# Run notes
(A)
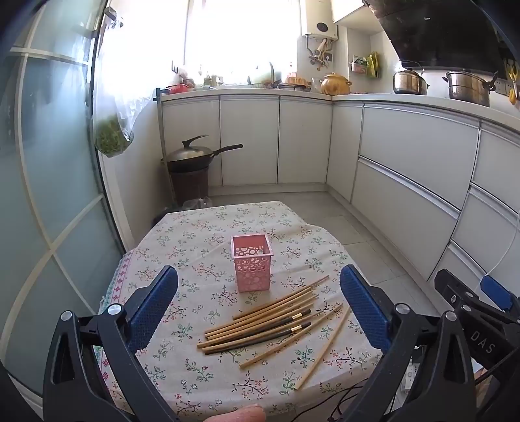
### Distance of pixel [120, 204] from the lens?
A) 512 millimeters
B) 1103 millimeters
A)

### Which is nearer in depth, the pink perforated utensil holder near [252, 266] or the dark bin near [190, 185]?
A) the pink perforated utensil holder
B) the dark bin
A)

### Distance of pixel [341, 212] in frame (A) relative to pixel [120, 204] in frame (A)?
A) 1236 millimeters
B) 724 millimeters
A)

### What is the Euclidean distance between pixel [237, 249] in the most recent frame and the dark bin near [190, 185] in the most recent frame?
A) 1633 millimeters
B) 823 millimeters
B)

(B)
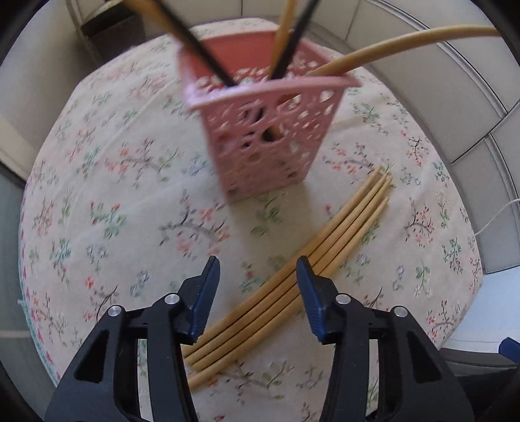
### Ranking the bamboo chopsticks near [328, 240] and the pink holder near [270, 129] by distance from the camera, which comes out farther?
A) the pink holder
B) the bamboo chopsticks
B)

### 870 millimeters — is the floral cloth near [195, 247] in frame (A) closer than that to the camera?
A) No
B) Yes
B)

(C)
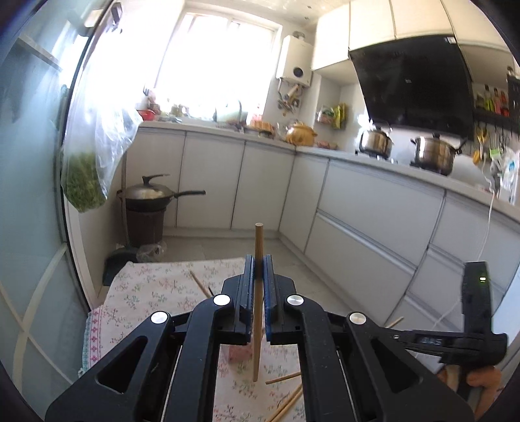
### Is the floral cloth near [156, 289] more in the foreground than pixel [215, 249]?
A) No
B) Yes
B)

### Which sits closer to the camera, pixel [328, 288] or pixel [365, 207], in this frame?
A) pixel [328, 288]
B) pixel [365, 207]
B)

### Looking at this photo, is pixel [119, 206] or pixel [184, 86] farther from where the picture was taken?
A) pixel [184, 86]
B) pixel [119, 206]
A)

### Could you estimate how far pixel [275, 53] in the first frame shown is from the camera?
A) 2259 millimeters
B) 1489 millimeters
B)

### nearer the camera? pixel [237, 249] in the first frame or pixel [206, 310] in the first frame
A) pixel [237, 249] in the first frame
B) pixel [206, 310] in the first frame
B)

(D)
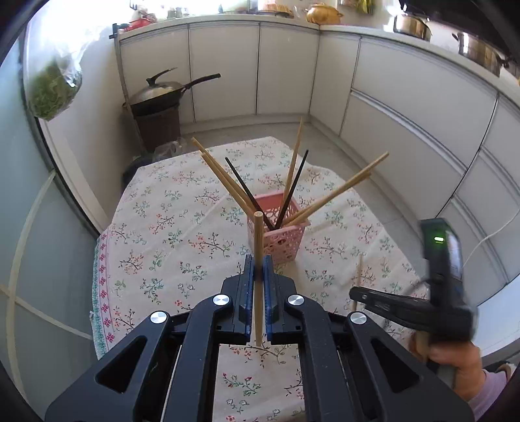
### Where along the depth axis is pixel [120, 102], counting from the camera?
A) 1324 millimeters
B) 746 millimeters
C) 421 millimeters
B)

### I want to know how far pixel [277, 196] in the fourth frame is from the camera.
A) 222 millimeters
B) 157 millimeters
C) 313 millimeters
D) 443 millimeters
C)

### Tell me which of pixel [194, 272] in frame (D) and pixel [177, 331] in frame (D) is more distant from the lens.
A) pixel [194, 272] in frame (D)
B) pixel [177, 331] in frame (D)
A)

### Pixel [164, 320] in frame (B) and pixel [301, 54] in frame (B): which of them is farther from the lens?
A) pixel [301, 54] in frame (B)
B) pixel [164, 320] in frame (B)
A)

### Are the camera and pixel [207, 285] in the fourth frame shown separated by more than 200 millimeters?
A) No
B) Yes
B)

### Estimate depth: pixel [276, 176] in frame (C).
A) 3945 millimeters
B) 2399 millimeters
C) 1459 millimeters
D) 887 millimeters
C)

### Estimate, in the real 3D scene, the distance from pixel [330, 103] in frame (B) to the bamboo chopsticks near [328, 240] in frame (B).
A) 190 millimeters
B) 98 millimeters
B)

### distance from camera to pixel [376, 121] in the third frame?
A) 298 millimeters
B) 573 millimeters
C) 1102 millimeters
C)

